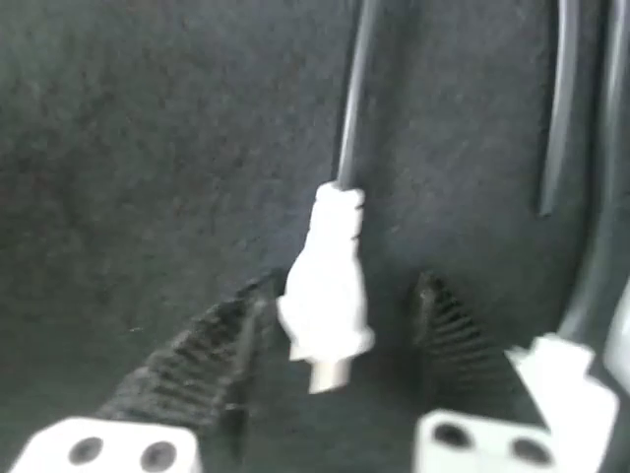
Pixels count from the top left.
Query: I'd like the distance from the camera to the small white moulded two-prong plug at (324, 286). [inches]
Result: 4.5
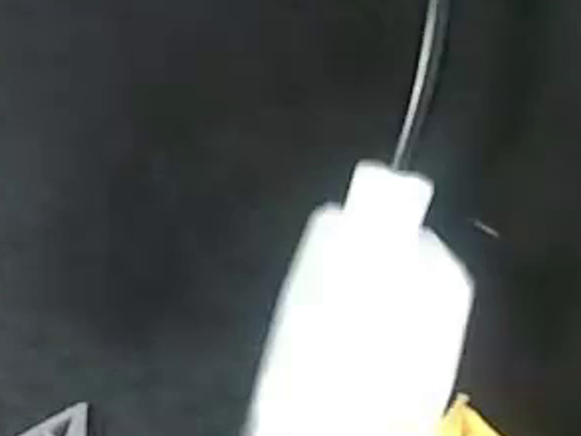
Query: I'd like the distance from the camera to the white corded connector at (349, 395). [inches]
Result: 4.7
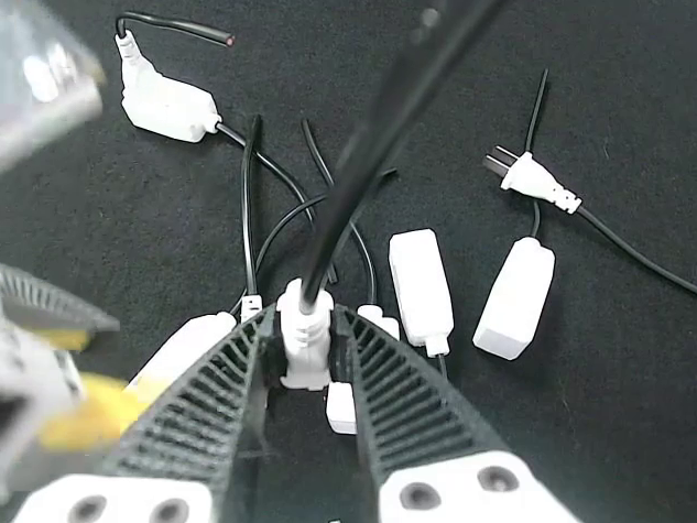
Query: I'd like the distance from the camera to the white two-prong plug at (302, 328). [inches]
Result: 4.8
